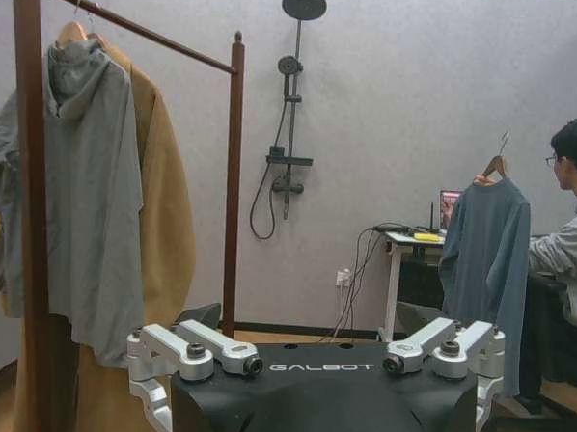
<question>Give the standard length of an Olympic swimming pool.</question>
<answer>50 metres</answer>
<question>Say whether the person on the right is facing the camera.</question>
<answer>No, turned to the side</answer>
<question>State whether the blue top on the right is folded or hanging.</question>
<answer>Hanging</answer>
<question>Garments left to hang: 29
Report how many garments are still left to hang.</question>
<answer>29 garments</answer>
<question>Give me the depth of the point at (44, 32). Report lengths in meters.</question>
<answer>2.30 m</answer>
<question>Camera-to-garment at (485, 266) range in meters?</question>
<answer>1.26 m</answer>
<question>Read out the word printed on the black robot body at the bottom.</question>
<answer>GALBOT</answer>
